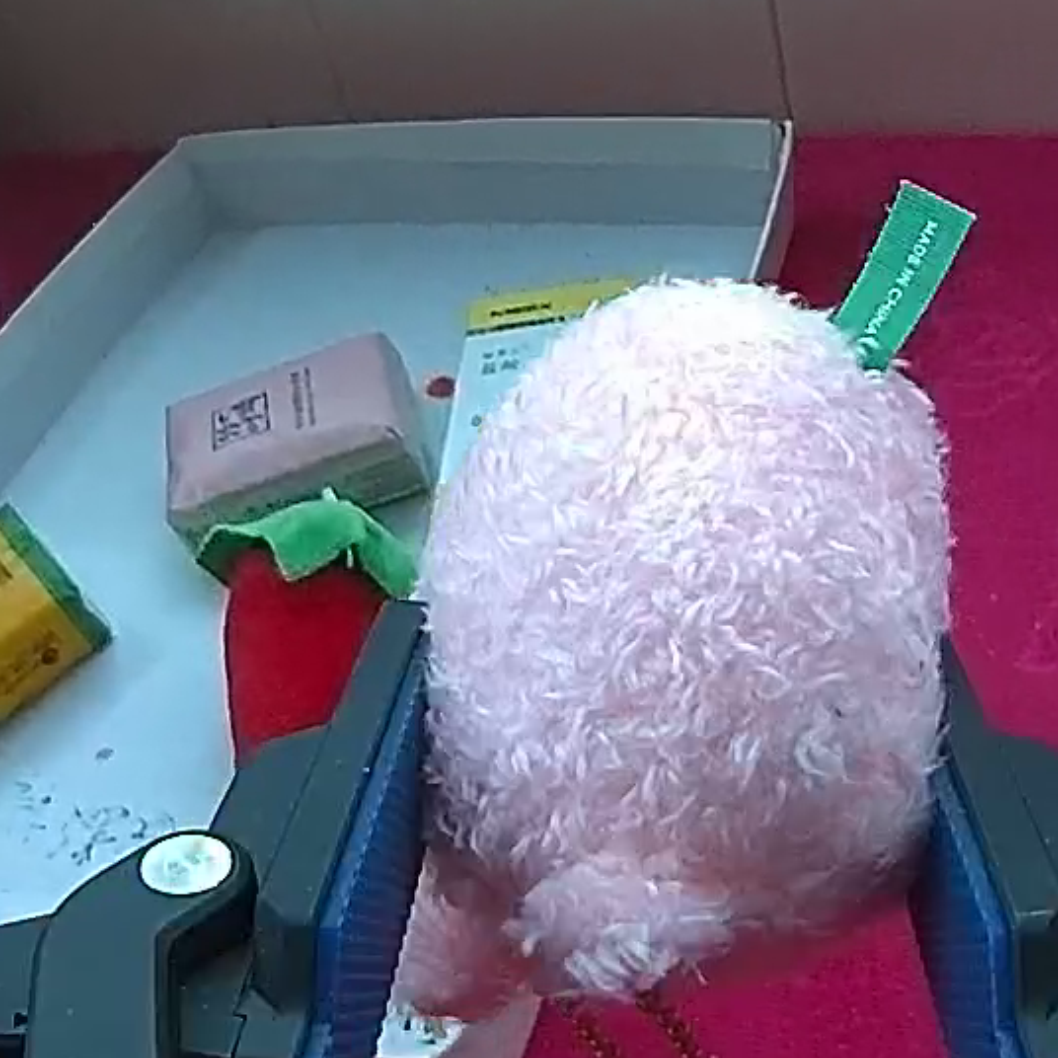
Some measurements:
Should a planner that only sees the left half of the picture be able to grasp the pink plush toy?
no
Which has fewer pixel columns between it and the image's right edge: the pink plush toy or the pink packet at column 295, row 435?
the pink plush toy
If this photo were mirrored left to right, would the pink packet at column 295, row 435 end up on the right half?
yes
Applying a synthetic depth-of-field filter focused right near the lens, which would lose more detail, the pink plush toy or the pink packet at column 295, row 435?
the pink packet
